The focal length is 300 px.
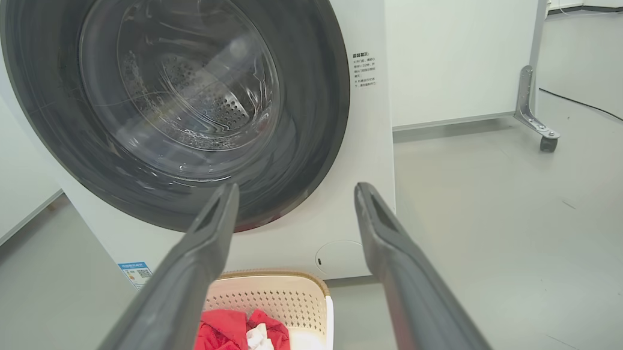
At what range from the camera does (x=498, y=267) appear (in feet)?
1.948

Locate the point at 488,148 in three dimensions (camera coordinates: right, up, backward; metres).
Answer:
(0.600, 0.089, -1.008)

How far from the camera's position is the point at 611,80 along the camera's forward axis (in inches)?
48.98

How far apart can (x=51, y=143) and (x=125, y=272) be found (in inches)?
12.50

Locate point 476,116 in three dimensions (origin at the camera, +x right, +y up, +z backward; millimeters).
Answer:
(583, 207, -1054)

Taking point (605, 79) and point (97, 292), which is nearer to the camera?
point (97, 292)

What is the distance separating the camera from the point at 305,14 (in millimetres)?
370

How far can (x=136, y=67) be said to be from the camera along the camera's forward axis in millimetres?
458

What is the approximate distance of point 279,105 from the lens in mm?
445

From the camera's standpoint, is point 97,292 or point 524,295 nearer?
point 524,295

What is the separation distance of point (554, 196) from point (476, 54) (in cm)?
50.2

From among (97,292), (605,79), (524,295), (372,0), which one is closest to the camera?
(372,0)

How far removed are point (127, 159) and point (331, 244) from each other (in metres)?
0.395

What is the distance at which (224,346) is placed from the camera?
0.448 m

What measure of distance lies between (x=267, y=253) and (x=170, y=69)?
369 millimetres

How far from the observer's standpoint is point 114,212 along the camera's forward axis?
54.9 cm

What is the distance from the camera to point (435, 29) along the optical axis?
3.069ft
